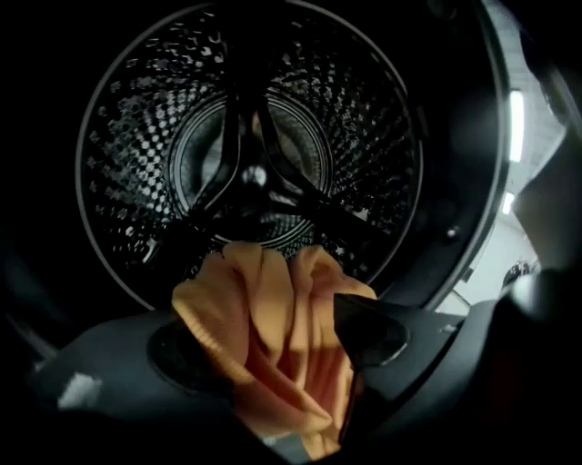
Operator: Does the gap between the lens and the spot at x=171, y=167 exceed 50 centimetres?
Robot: No.
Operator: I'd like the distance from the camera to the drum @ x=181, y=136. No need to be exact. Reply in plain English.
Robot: Looking through the camera, the drum @ x=181, y=136 is about 27 centimetres away.
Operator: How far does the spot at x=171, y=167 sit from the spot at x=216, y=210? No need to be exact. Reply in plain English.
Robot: Straight-line distance, the spot at x=216, y=210 to the spot at x=171, y=167: 19 centimetres.
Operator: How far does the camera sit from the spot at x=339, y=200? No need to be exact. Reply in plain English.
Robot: From where the picture was taken, the spot at x=339, y=200 is about 41 centimetres away.
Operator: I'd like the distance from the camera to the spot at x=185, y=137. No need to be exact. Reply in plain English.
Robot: Along the camera's viewing axis, the spot at x=185, y=137 is 28 centimetres out.
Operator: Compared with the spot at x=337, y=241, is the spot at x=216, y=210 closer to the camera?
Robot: No.
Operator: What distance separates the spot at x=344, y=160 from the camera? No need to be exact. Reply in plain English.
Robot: The distance between the camera and the spot at x=344, y=160 comes out to 37 centimetres.
